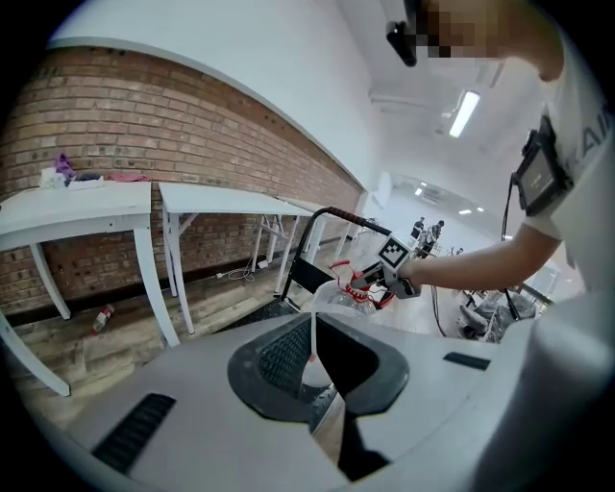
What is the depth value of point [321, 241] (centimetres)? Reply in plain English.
The distance between the lens and point [321, 241] is 272.0 centimetres.
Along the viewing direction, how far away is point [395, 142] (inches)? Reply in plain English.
Seen from the camera, point [395, 142] lies at a depth of 114.0 inches.
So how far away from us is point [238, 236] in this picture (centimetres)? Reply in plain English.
The distance from the camera to point [238, 236] is 121.6 centimetres.
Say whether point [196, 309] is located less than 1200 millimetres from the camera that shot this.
Yes
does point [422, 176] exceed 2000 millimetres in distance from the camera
Yes
